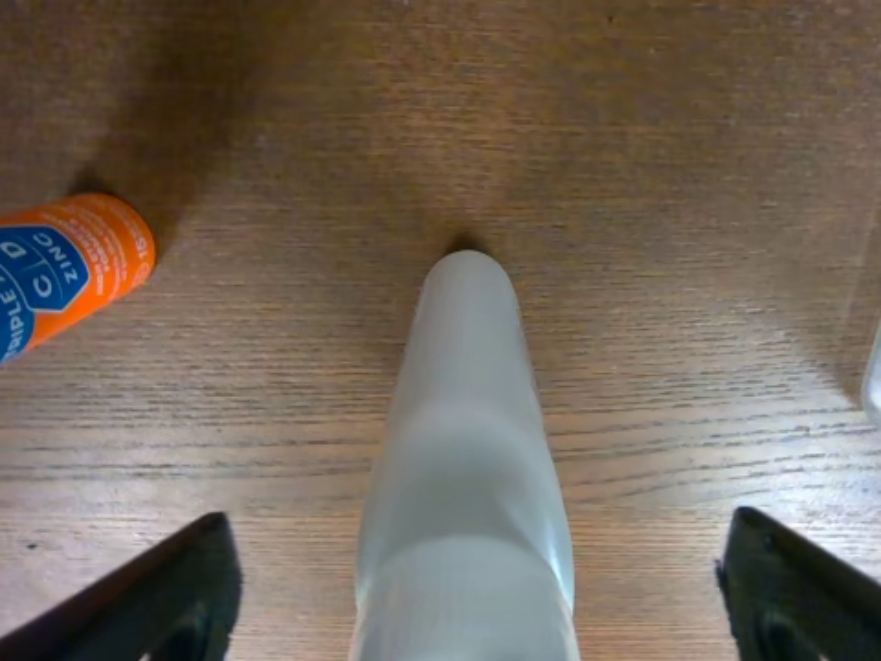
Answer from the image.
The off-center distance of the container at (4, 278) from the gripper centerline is 9.2 cm left.
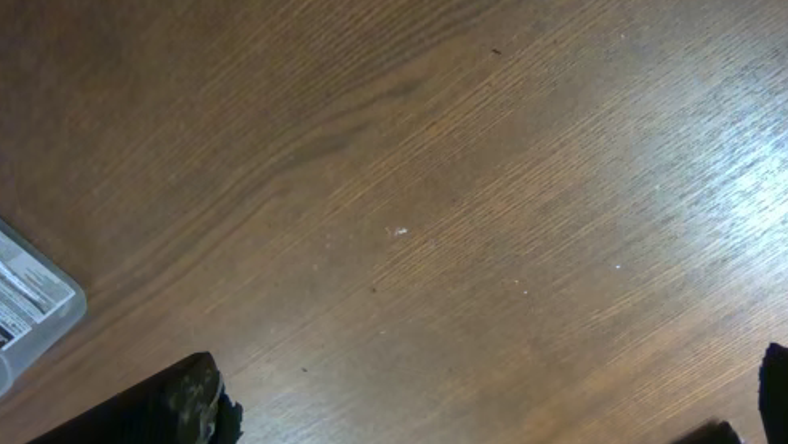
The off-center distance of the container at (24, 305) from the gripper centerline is 24.2 cm left.
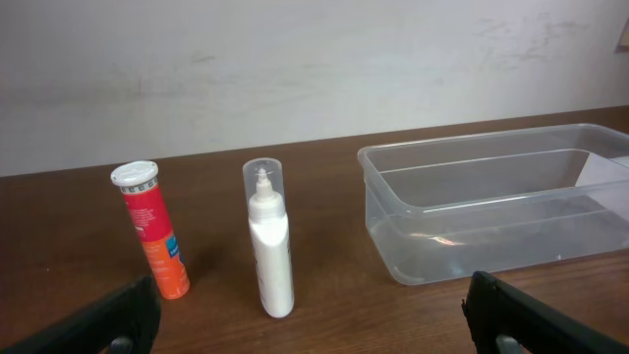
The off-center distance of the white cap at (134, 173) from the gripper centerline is 14.2 cm left.
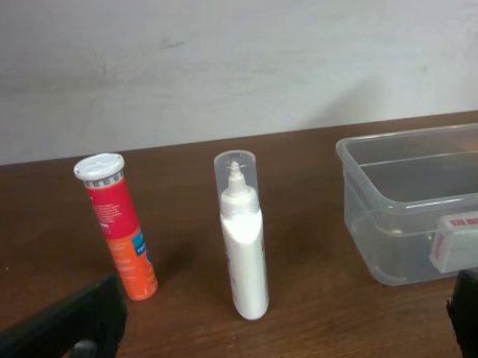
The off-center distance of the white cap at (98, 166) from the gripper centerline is 14.2 cm left.
